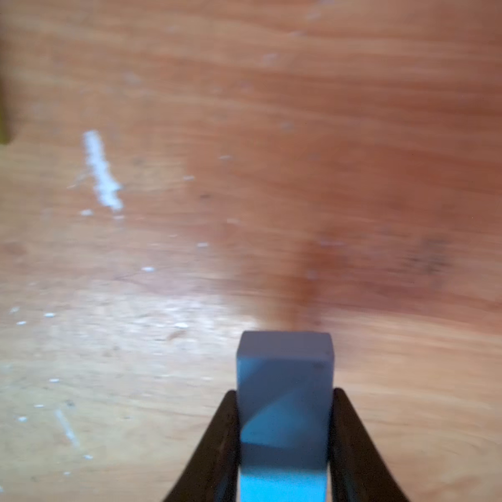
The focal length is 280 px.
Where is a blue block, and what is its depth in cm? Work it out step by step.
Position in the image: (284, 359)
Edges: (239, 416), (329, 416)
Span in pixels = 329 - 239 = 90 px
Actual span: about 2.6 cm
Depth = focal length * actual span / span in pixels = 280 * 2.6 / 90 = 8.1 cm
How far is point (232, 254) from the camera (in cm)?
12.1
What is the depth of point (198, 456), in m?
0.067
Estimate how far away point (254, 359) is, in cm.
7.7
